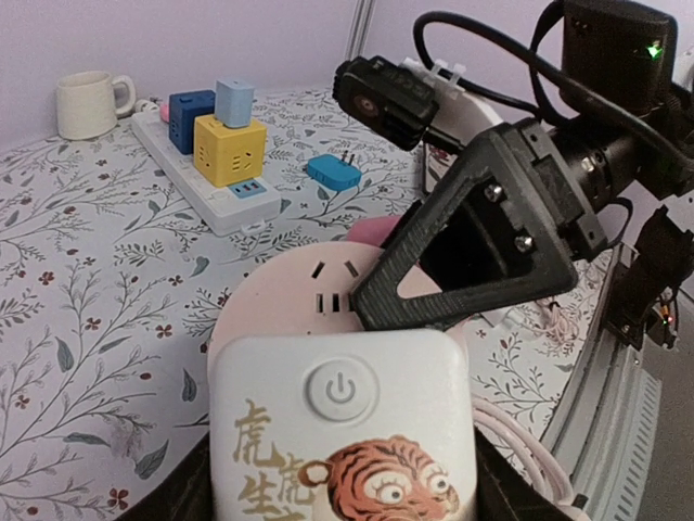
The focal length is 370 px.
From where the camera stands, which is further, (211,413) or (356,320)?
(356,320)

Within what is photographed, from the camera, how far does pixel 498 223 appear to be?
0.424ft

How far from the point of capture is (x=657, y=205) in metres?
0.51

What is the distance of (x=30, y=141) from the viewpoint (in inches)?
16.44

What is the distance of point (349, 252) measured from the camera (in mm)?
152

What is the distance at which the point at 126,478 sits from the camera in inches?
6.76

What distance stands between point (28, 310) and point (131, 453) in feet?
0.53

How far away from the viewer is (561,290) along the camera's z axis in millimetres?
117

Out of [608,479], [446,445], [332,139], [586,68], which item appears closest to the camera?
[446,445]

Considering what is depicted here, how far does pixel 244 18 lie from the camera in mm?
597

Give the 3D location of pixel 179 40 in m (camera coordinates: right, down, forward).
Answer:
(-0.291, -0.381, 0.537)

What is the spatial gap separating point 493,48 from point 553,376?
2.043ft

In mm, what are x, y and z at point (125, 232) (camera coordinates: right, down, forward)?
(-220, -23, 328)

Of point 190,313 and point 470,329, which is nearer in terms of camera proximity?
point 190,313

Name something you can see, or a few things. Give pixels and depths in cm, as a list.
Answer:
- white cube plug (342, 418): 6.7 cm

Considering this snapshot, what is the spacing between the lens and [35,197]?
0.33m

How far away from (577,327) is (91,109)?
0.70 meters

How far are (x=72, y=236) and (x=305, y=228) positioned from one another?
0.822ft
